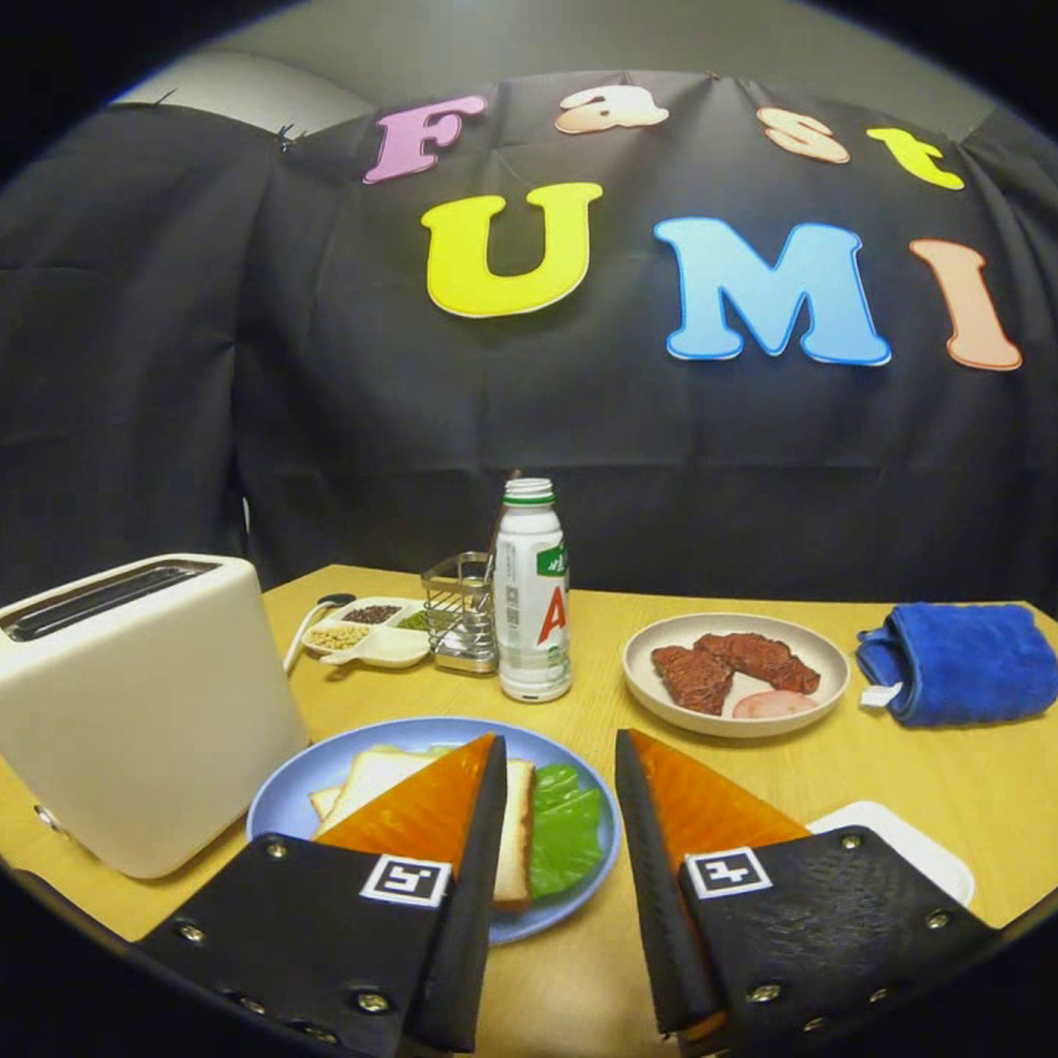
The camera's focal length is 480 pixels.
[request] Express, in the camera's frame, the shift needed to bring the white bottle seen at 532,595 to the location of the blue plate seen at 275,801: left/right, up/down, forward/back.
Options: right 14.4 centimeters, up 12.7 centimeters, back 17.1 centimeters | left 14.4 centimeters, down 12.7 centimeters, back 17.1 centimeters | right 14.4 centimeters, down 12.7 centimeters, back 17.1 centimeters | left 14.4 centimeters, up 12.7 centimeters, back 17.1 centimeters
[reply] left 14.4 centimeters, down 12.7 centimeters, back 17.1 centimeters
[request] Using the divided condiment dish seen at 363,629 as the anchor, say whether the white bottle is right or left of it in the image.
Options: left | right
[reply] right
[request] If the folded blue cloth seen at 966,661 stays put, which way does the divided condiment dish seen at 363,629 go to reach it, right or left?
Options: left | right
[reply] right
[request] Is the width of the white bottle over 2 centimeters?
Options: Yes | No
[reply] Yes
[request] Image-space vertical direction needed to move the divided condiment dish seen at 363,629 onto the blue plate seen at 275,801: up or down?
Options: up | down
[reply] down
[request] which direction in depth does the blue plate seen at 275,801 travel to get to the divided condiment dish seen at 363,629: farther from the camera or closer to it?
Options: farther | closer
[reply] farther
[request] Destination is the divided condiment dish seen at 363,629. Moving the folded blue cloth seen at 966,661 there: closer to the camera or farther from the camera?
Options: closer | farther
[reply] farther
